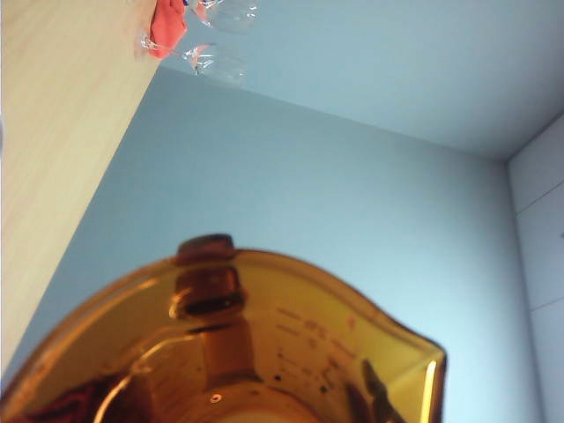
What's the range from the camera to pixel (509, 144)?
About 8.7 feet

how far away is pixel (355, 33) from the camera in this shot
About 7.1 feet

How much distance separates the camera from pixel (504, 295)?
About 7.3 feet

So is pixel (395, 213) further from the camera than 5.9 feet, would you say?
Yep

How far back from the lens is pixel (174, 166)?
About 7.0 feet

Measure how far pixel (355, 33) and pixel (378, 32) are from each other.
About 0.4 feet

In this photo, does pixel (378, 32) lie less than 9 feet from the point the shot was taken from?
Yep

